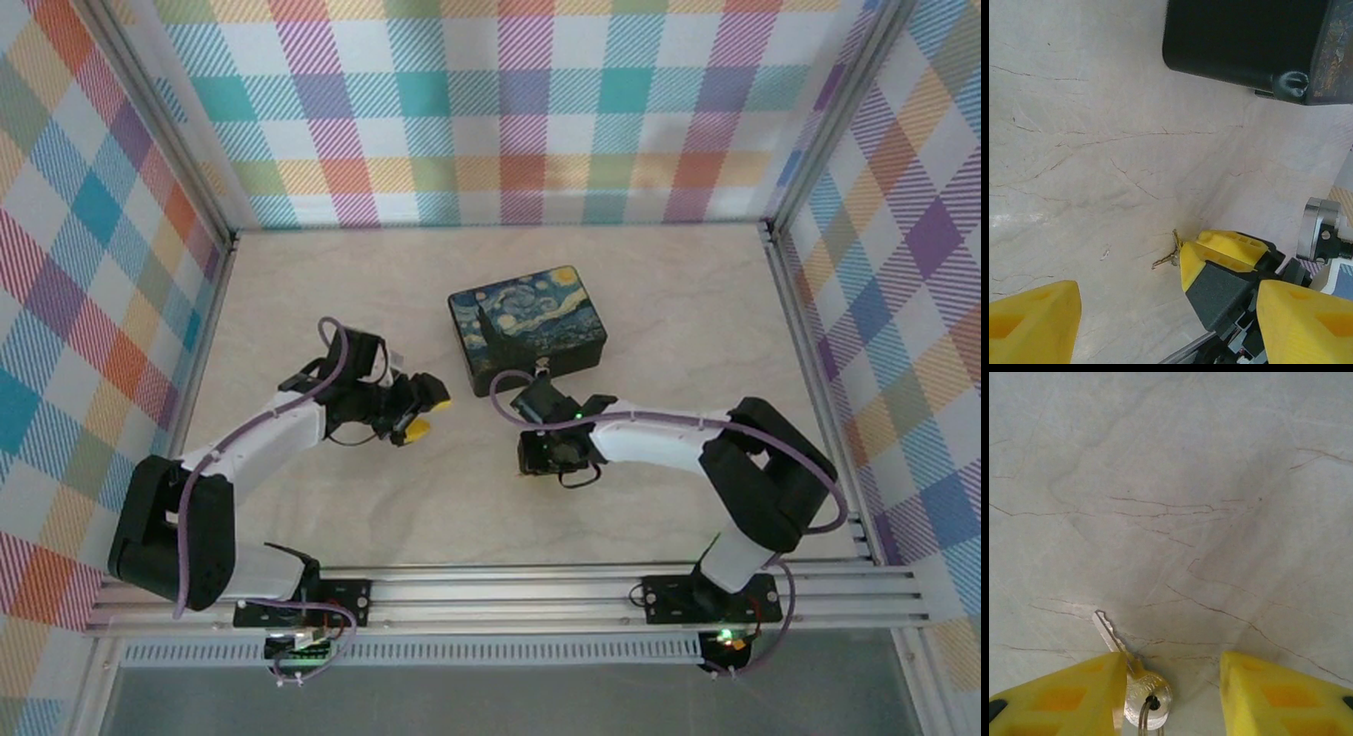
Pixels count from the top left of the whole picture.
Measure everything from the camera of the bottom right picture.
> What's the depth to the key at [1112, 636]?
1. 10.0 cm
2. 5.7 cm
1
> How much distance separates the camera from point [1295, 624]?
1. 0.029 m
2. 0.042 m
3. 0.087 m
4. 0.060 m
3
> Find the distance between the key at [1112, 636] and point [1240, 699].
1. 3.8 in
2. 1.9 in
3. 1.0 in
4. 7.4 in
2
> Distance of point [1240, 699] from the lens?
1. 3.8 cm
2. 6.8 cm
2
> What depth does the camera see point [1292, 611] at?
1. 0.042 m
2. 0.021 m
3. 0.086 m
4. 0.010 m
3
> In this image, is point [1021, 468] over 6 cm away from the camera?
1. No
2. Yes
2
